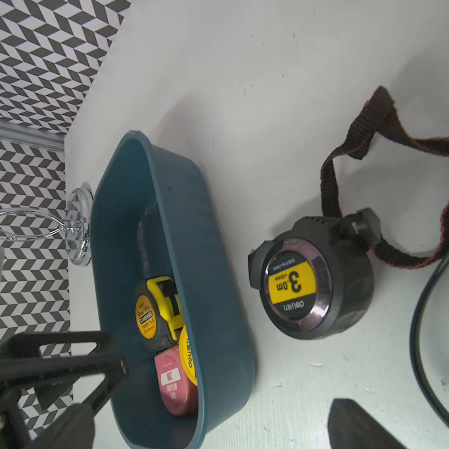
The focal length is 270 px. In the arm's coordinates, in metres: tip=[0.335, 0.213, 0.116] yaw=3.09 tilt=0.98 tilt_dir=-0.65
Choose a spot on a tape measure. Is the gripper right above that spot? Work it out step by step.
Tape measure: pixel (158, 304)
Where the gripper would land: (334, 345)
Offset right in the picture ≈ -0.149 m
Offset up in the picture ≈ 0.007 m
Picture right, in the arm's axes = (cos(yaw), sin(yaw)) = (cos(3.09), sin(3.09)) = (-0.999, 0.052)
Picture up, in the arm's axes = (-sin(yaw), cos(yaw)) = (-0.052, -0.999)
Move = offset right × picture right + offset up × picture up = -0.149 × (-0.999, 0.052) + 0.007 × (-0.052, -0.999) = (0.148, -0.015) m
New position = tip + move = (0.335, 0.213) + (0.148, -0.015) = (0.483, 0.198) m
Distance to move = √(0.148² + (-0.015)²) = 0.149 m
Lined up (within 0.02 m)? 0.149 ≥ 0.02, so no
